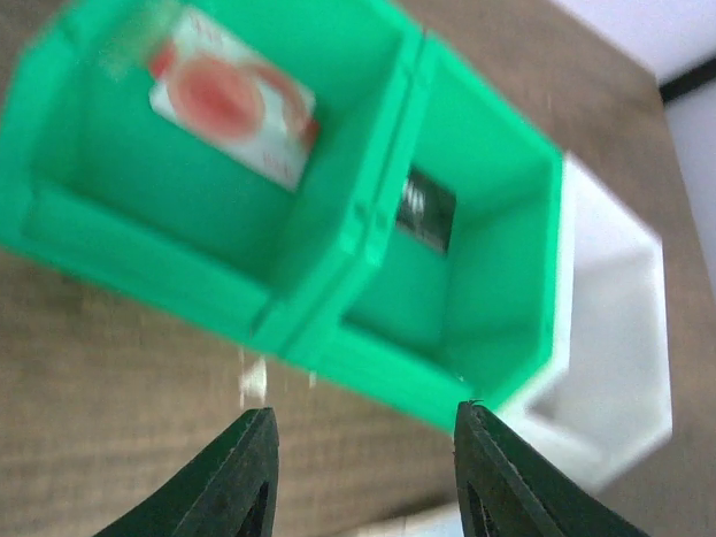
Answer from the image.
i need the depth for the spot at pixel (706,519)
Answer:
41.7 cm
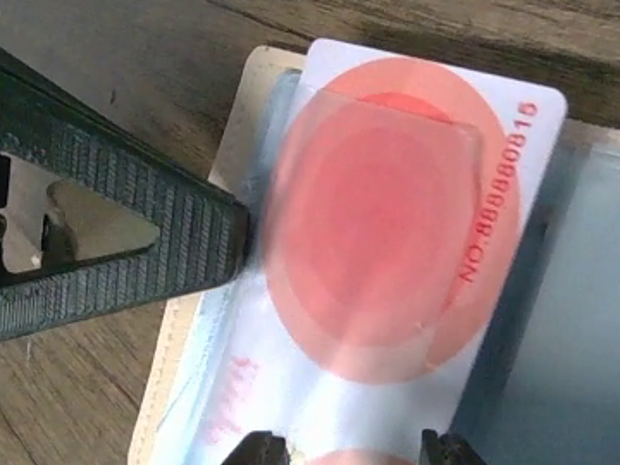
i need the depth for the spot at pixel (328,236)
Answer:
11.8 cm
